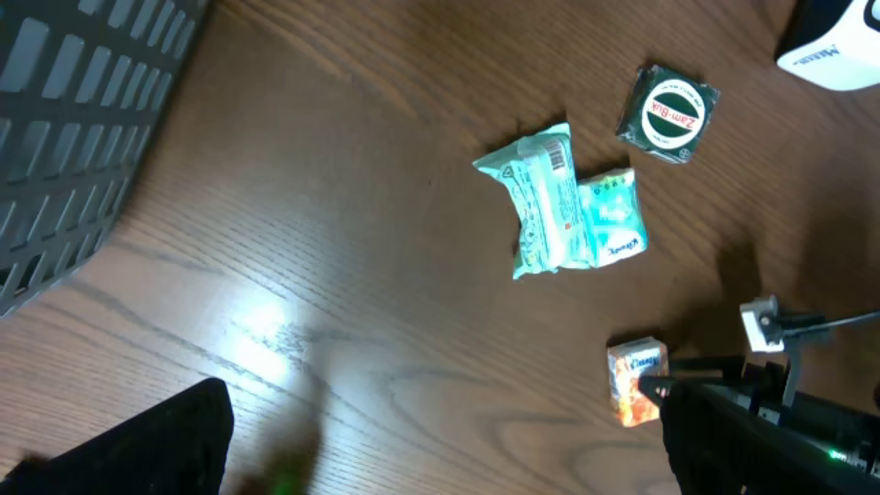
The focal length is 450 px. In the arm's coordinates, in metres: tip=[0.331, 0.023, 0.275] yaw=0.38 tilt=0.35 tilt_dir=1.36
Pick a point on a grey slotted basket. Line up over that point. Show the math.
Grey slotted basket: at (92, 52)
Spot straight below the gripper: (374, 232)
Error right in the image ~ -0.131 m
Error up in the image ~ 0.102 m
Image right, in the arm's axes = (cos(yaw), sin(yaw)) = (cos(0.38), sin(0.38)) = (0.929, 0.371)
Image up, in the arm's axes = (-sin(yaw), cos(yaw)) = (-0.371, 0.929)
Move = error right * image right + error up * image up = -0.131 * (0.929, 0.371) + 0.102 * (-0.371, 0.929) = (-0.160, 0.046) m
Target = tip + move = (0.331, 0.023) + (-0.160, 0.046) = (0.171, 0.069) m
Length of the move = sqrt((-0.160)**2 + 0.046**2) = 0.166 m
Already lined up (within 0.02 m)? 0.166 >= 0.02, so no
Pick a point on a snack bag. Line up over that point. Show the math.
Snack bag: at (530, 165)
Spot straight below the gripper: (374, 232)
Error right in the image ~ 0.118 m
Error up in the image ~ 0.054 m
Image right, in the arm's axes = (cos(yaw), sin(yaw)) = (cos(0.38), sin(0.38)) = (0.929, 0.371)
Image up, in the arm's axes = (-sin(yaw), cos(yaw)) = (-0.371, 0.929)
Move = error right * image right + error up * image up = 0.118 * (0.929, 0.371) + 0.054 * (-0.371, 0.929) = (0.090, 0.094) m
Target = tip + move = (0.331, 0.023) + (0.090, 0.094) = (0.421, 0.117) m
Length of the move = sqrt(0.090**2 + 0.094**2) = 0.130 m
Already lined up (within 0.02 m)? 0.130 >= 0.02, so no
